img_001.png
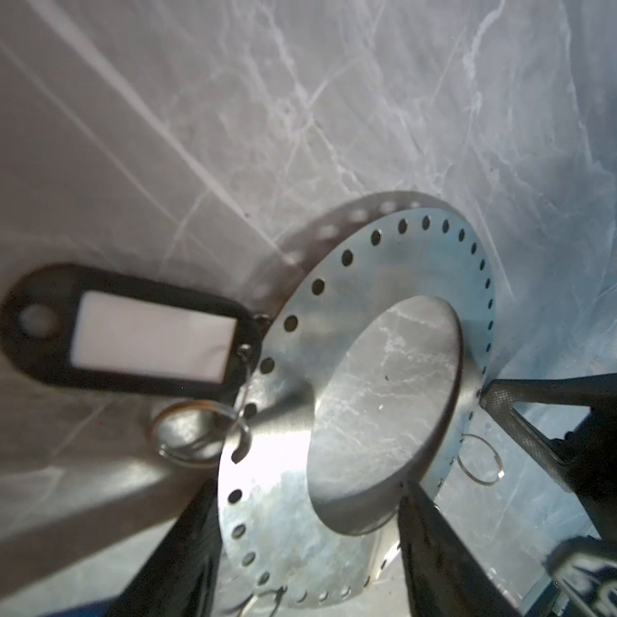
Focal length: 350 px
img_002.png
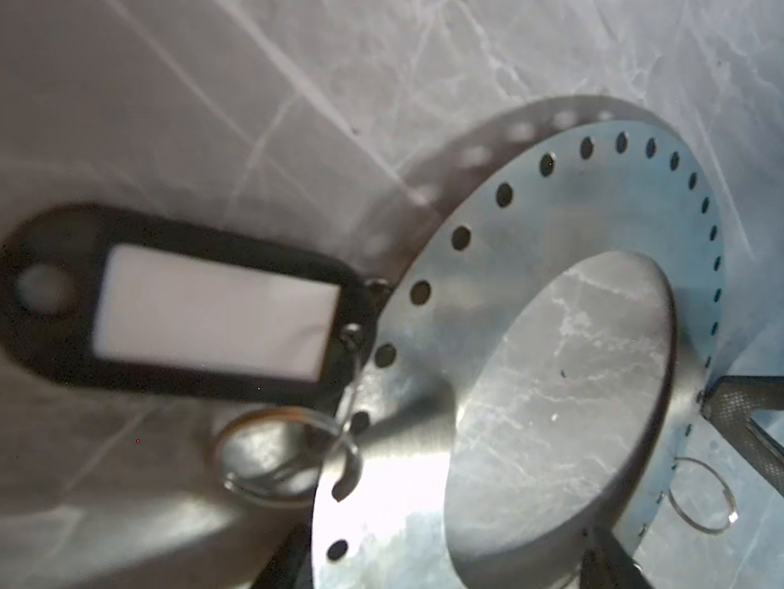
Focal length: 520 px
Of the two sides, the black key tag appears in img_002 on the left.
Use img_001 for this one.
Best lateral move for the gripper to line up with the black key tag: left.
